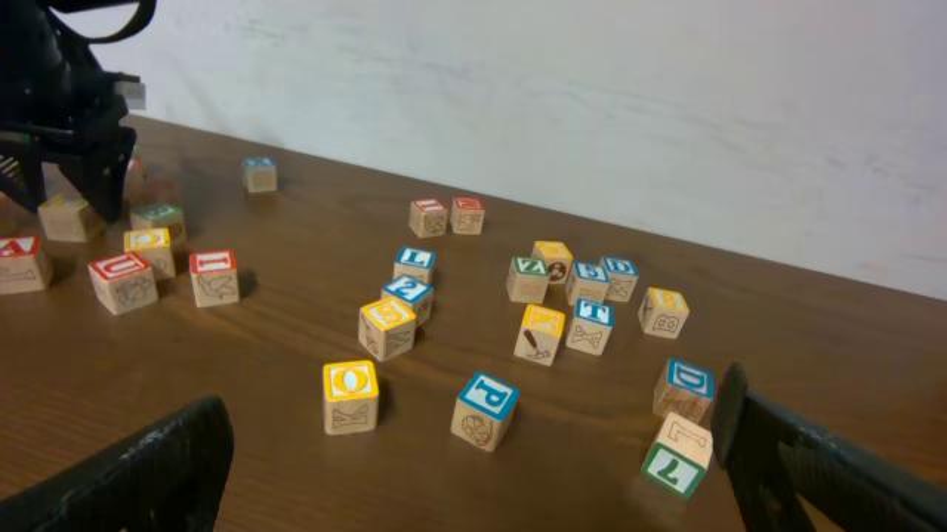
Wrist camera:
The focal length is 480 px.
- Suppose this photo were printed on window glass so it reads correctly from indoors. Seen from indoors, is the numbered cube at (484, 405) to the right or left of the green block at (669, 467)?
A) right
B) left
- B
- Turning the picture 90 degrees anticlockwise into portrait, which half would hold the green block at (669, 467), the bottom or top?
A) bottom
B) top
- B
